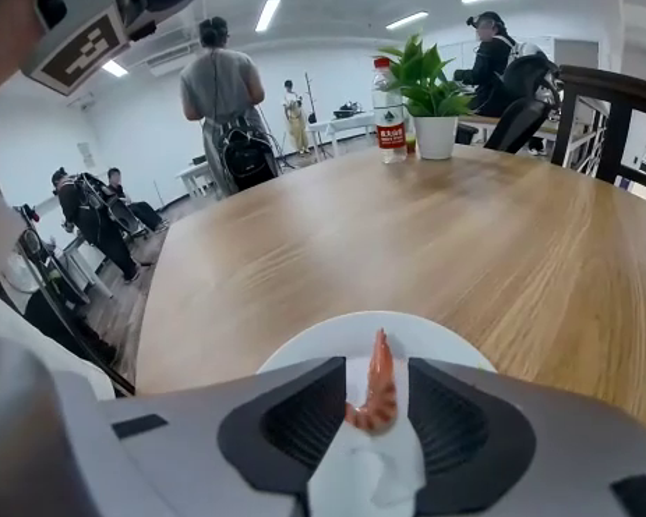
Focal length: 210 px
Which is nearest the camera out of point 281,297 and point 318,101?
Point 281,297.
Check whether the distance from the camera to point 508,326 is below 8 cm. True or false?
False.
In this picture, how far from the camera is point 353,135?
Approx. 556.3 cm.
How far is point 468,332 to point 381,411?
Approx. 8.7 cm.
